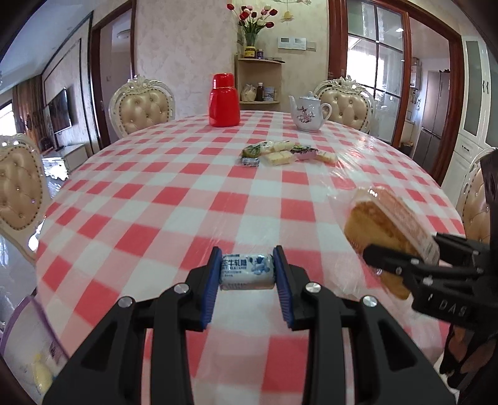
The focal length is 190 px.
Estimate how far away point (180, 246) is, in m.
0.235
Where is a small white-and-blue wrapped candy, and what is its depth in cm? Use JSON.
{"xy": [248, 271], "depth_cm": 11.1}
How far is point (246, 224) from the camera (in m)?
0.274
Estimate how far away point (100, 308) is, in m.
0.145
